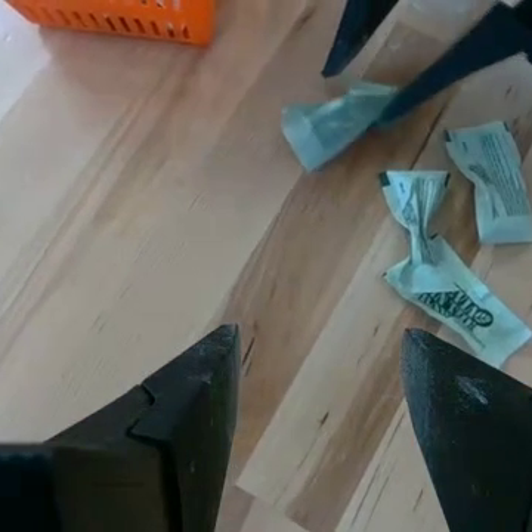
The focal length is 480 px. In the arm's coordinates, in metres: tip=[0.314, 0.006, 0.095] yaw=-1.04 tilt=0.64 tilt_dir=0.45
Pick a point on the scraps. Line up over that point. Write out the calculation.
Scraps: at (444, 274)
Going straight down, the gripper lands at: (297, 380)
Gap right in the picture ≈ 0.063 m
Gap up in the picture ≈ 0.044 m
Picture right, in the arm's axes = (cos(yaw), sin(yaw)) = (cos(-1.04), sin(-1.04)) = (0.506, -0.862)
Picture up, in the arm's axes = (-sin(yaw), cos(yaw)) = (0.862, 0.506)
Move = gap right · picture right + gap up · picture up = 0.063 · (0.506, -0.862) + 0.044 · (0.862, 0.506) = (0.070, -0.032) m
Target = tip + move = (0.314, 0.006) + (0.070, -0.032) = (0.384, -0.026) m
Length of the move = √(0.070² + (-0.032)²) = 0.077 m
Already lined up (within 0.02 m)? 0.077 ≥ 0.02, so no
